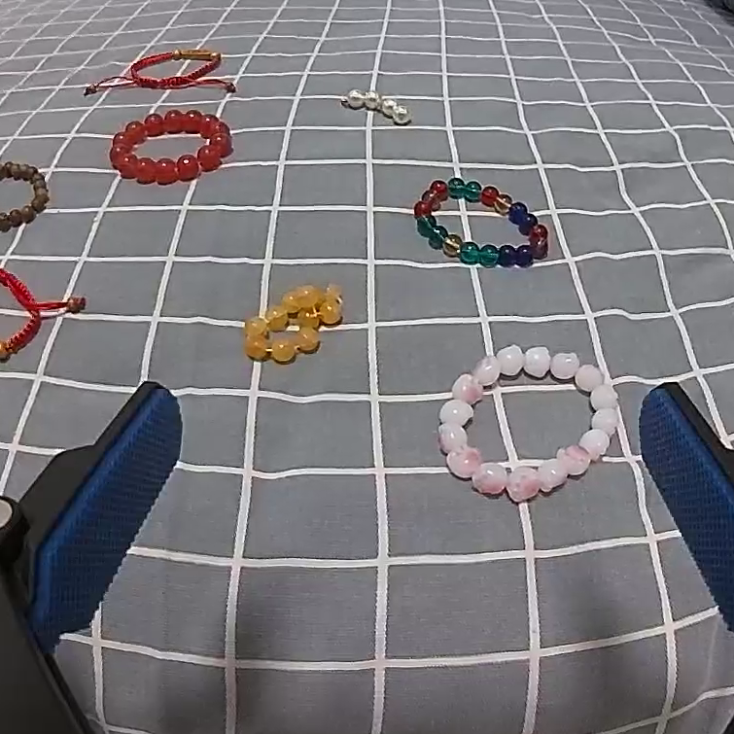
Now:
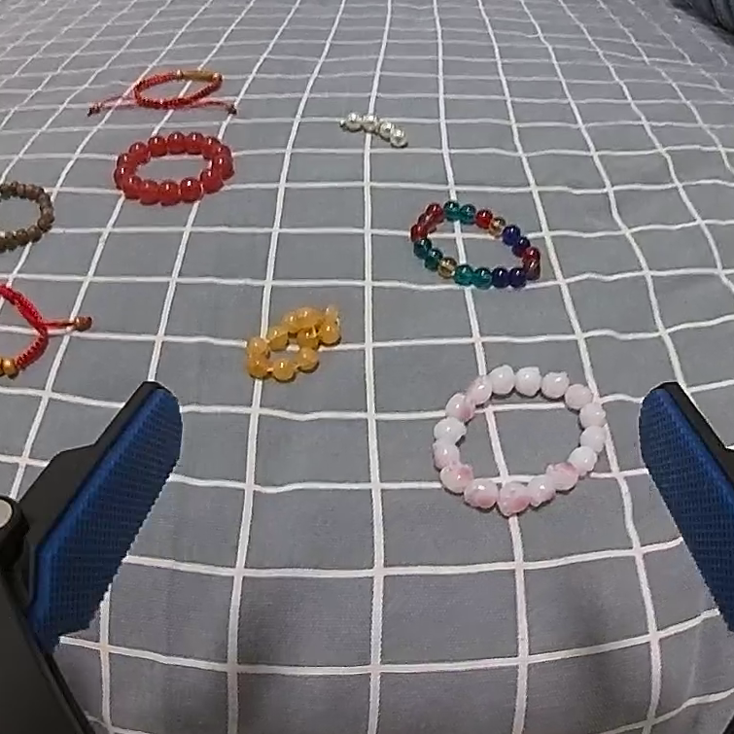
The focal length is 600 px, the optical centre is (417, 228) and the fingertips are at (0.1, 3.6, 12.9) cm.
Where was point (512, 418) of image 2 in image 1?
[521, 400]
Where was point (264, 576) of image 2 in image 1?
[264, 566]
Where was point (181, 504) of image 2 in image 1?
[177, 491]
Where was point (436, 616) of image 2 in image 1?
[443, 608]
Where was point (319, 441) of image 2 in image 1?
[320, 425]
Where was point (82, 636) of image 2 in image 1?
[80, 633]
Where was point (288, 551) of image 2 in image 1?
[288, 540]
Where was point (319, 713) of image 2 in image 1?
[321, 710]
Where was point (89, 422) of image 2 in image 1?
[83, 408]
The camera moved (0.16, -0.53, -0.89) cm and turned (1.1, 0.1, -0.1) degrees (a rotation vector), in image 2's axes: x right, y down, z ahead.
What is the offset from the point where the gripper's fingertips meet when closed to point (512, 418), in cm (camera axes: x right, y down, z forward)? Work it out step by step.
In image 1: (521, 400)
Lens distortion: small
Corrected for the turn = (521, 400) rotated by (-1.1, -0.1, 0.1) degrees = (520, 413)
Shift in x = 520 - 512 = 8 px, too small to triangulate
Depth ≈ 23.7 cm
Right of the camera ≈ 3.9 cm
Down from the camera ≈ 7.8 cm
Offset = (right, down, depth) - fingertips = (3.9, 7.8, 23.7) - (0.1, 3.6, 12.9) = (3.8, 4.2, 10.8) cm
Between the fingers? no
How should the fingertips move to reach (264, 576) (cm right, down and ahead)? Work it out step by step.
In image 1: (264, 566)
Lens distortion: too large to triangulate
Depth ≈ 17.6 cm
Right of the camera ≈ -5.2 cm
Down from the camera ≈ 11.9 cm
Offset = (right, down, depth) - fingertips = (-5.2, 11.9, 17.6) - (0.1, 3.6, 12.9) = (-5.3, 8.3, 4.7) cm
Between the fingers? no
